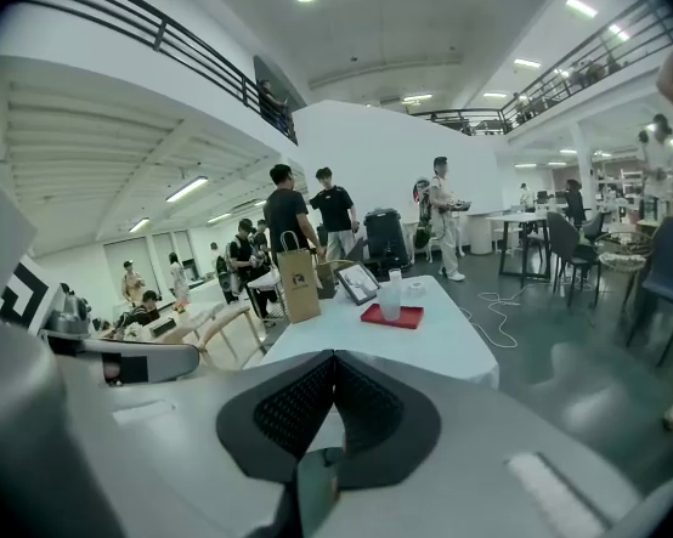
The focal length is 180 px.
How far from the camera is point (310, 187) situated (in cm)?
325.6

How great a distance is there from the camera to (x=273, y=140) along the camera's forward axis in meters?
2.465

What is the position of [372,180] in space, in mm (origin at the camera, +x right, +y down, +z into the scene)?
(620, -1540, 2966)

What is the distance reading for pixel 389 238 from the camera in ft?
8.595

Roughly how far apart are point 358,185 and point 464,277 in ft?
7.329

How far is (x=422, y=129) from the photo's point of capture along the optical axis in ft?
8.502

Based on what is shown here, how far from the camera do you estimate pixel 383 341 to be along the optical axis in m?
0.483

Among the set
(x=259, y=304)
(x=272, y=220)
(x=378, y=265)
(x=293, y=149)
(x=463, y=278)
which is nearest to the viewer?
(x=272, y=220)

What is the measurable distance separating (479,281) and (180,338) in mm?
3075

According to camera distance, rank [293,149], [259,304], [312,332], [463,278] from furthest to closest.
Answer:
[293,149], [259,304], [463,278], [312,332]

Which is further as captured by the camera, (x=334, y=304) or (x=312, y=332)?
(x=334, y=304)

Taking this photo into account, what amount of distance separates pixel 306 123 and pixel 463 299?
3.953 meters

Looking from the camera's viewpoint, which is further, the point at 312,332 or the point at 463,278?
the point at 463,278

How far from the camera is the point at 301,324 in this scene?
0.684 m

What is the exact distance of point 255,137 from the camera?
2056mm

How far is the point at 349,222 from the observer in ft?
7.959

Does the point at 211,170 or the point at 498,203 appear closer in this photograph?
the point at 498,203

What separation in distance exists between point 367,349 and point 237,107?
284.7 cm

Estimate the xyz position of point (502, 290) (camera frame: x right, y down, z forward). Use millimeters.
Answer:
(1718, 239, 1517)

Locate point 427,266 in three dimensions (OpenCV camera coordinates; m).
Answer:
(1.389, -0.033, 2.652)

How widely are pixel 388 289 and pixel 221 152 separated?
333.9 centimetres

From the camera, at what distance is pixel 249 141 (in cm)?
208.4

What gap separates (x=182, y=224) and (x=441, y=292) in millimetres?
6360
